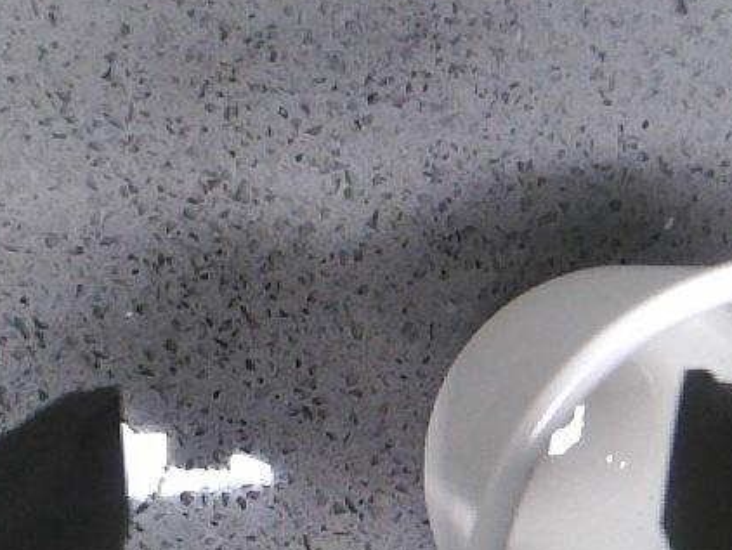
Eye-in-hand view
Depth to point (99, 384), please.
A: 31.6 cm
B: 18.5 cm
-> B
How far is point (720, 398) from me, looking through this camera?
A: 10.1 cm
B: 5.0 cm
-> A
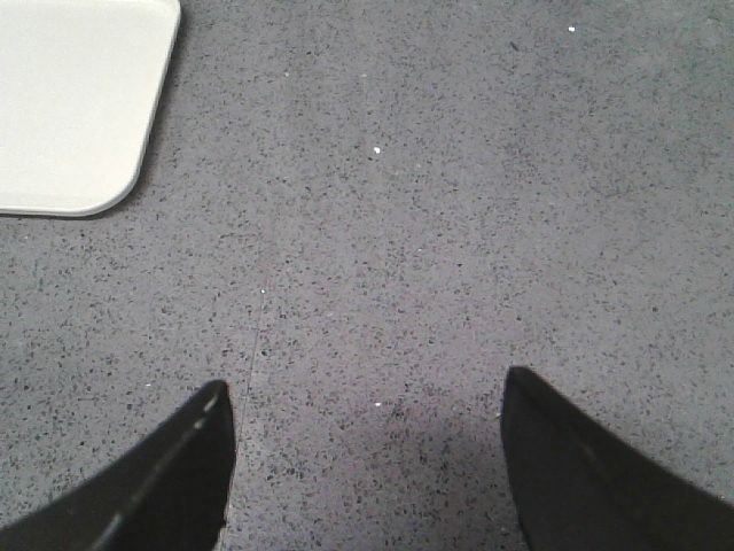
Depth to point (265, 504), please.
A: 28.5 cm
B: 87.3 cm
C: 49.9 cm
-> A
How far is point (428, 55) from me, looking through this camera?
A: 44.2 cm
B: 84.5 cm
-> A
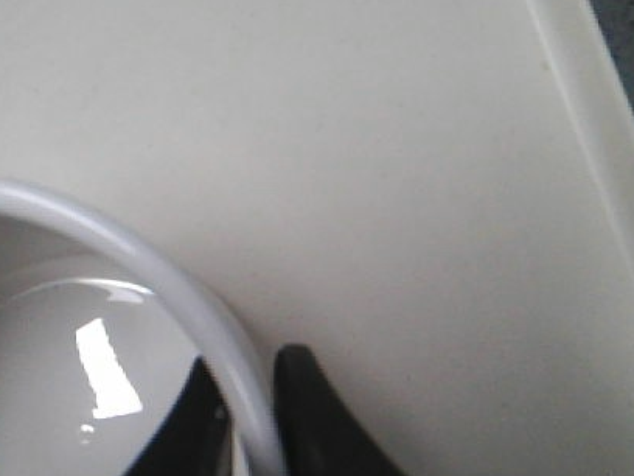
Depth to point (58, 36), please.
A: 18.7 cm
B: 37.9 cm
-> A
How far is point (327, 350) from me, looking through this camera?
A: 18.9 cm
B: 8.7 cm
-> A
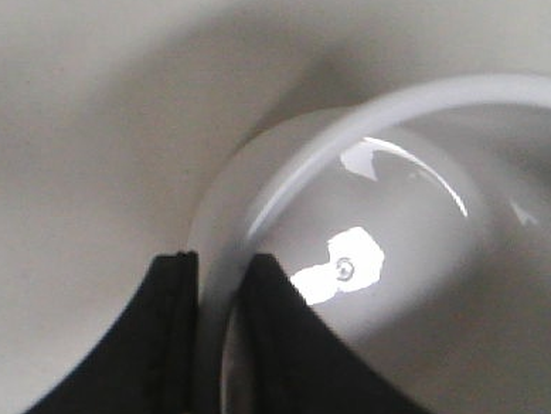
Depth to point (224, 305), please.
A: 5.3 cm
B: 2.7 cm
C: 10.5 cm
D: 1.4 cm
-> C
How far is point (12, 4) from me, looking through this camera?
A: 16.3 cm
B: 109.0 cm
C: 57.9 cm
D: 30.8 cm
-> A
